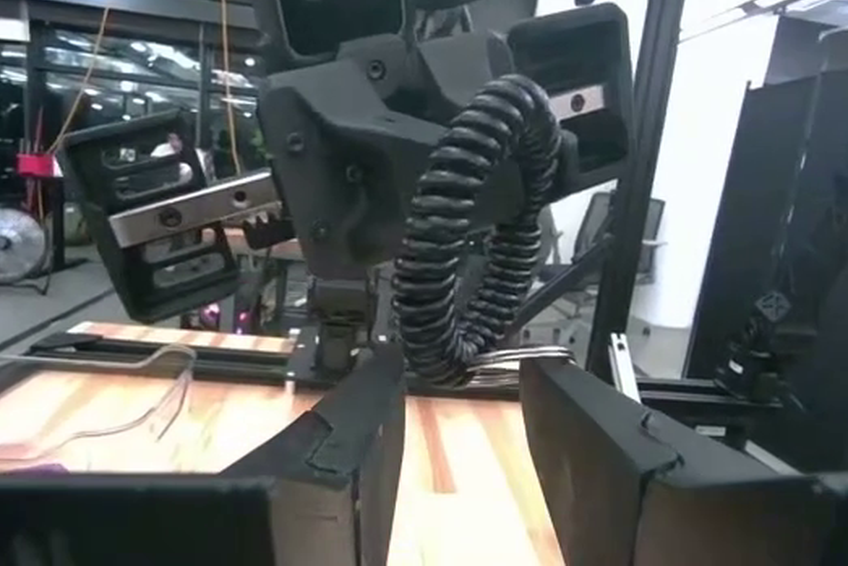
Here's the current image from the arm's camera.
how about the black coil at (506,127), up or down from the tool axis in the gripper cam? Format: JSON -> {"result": "up"}
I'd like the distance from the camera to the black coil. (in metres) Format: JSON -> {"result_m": 0.105}
